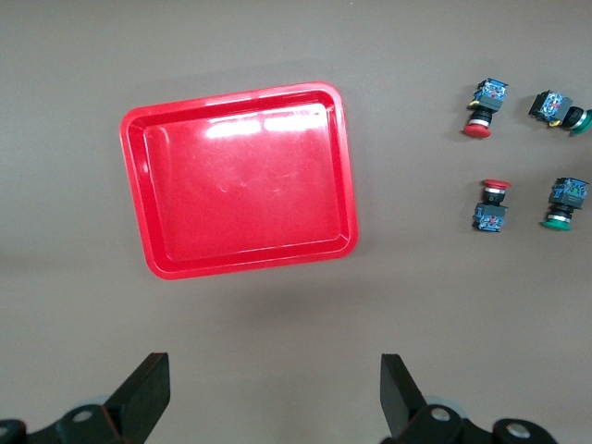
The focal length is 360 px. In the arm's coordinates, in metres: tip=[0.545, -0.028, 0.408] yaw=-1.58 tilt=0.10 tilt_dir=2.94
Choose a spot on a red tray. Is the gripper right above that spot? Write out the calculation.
Red tray: pixel (241, 184)
Going straight down, the gripper lands at: (297, 218)
Gap right in the picture ≈ -0.084 m
Gap up in the picture ≈ 0.053 m
Picture right, in the arm's axes = (cos(yaw), sin(yaw)) = (cos(-1.58), sin(-1.58)) = (-0.009, -1.000)
Picture up, in the arm's axes = (-sin(yaw), cos(yaw)) = (1.000, -0.009)
Move = gap right * picture right + gap up * picture up = -0.084 * (-0.009, -1.000) + 0.053 * (1.000, -0.009) = (0.054, 0.084) m
Goal = tip + move = (0.545, -0.028) + (0.054, 0.084) = (0.599, 0.056) m
Distance to move = sqrt(0.054^2 + 0.084^2) = 0.100 m
Lined up (within 0.02 m)? 0.100 >= 0.02, so no
